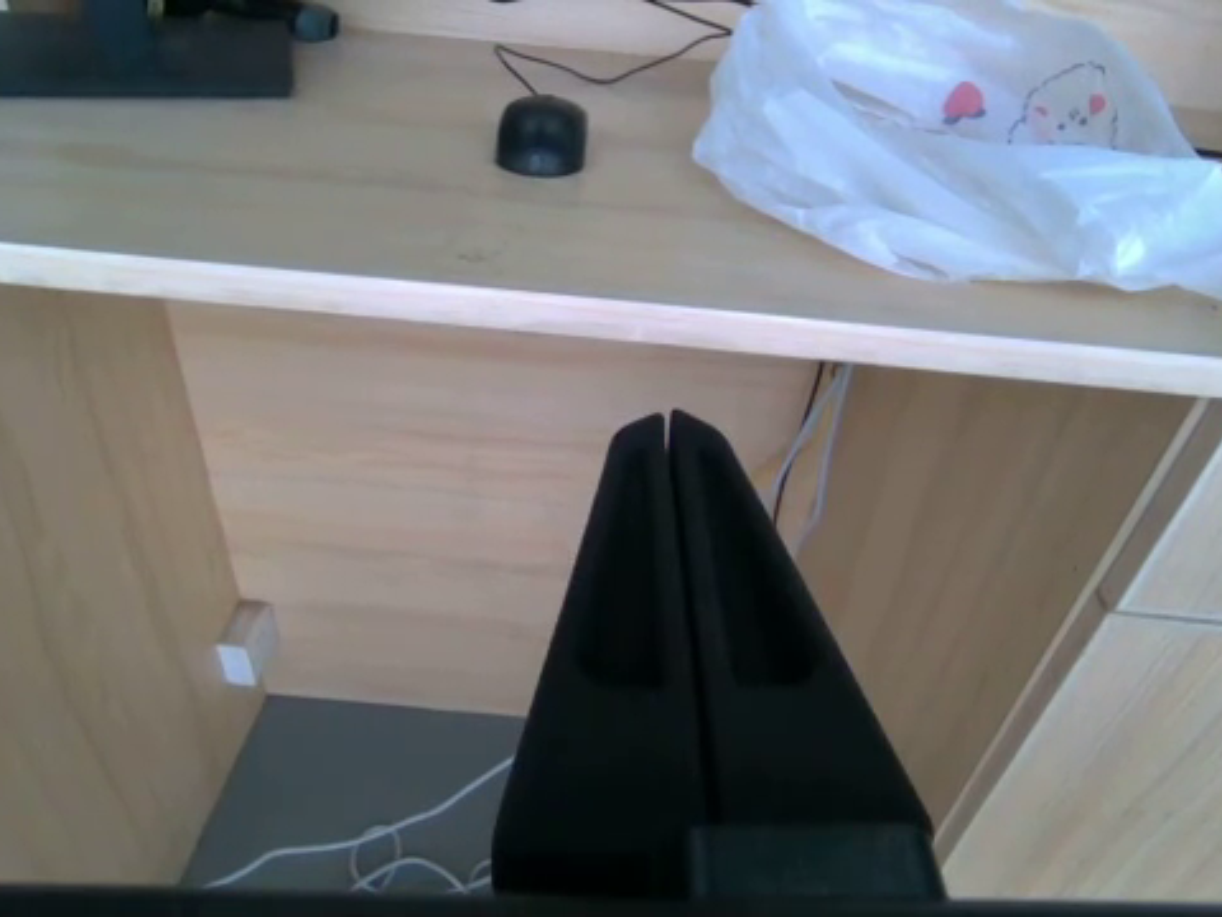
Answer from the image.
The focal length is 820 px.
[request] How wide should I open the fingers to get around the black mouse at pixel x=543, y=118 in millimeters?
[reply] 48 mm
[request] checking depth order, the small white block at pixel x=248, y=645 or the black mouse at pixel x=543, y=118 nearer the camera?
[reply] The black mouse
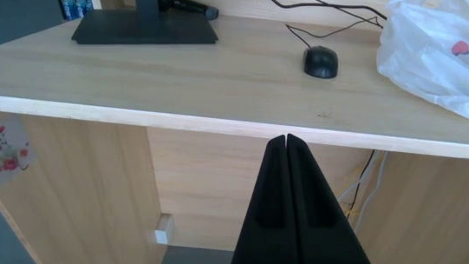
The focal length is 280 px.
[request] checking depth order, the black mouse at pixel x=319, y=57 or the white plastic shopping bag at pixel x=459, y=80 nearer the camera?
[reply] The white plastic shopping bag
